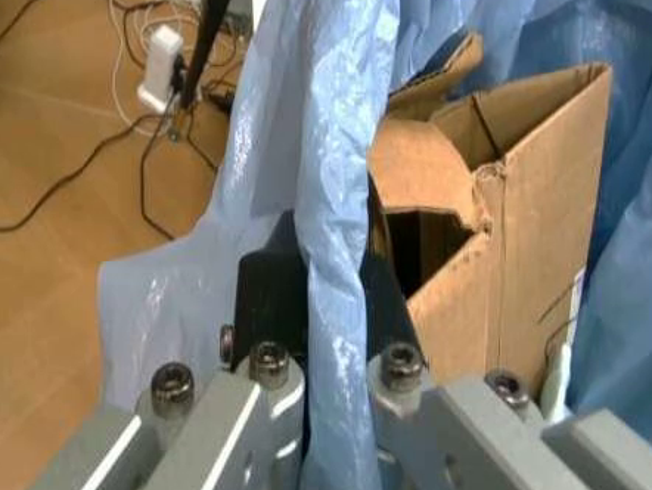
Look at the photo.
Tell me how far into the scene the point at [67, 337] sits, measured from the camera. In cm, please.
Looks like 90.9 centimetres.
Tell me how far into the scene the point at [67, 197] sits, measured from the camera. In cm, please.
Looks like 105.2 centimetres.
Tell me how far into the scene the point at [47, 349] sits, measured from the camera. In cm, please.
Looks like 88.0 centimetres.
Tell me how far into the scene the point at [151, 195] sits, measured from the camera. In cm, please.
Looks like 115.8 centimetres.
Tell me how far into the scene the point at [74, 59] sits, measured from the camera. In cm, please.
Looks like 126.0 centimetres.
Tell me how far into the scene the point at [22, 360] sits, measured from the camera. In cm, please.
Looks like 85.0 centimetres.
